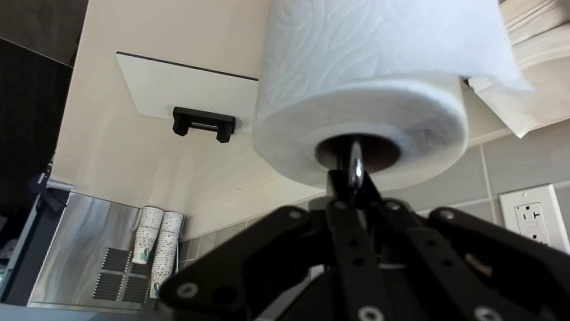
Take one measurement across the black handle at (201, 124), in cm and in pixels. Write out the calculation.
Physical size ~ 13.3 cm
Endpoints: (173, 120), (234, 130)
Size in the image = sqrt((234 - 173)**2 + (130 - 120)**2) = 62 px
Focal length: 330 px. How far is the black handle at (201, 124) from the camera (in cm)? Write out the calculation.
Distance from the camera = focal length * physical size / size in the image = 330 * 13.3 / 62 = 70.8 cm
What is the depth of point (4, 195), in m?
4.460
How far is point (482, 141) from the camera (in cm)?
55.5
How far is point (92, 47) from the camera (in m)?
0.580
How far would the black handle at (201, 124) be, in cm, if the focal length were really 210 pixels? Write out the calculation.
Distance from the camera = focal length * physical size / size in the image = 210 * 13.3 / 62 = 45.0 cm
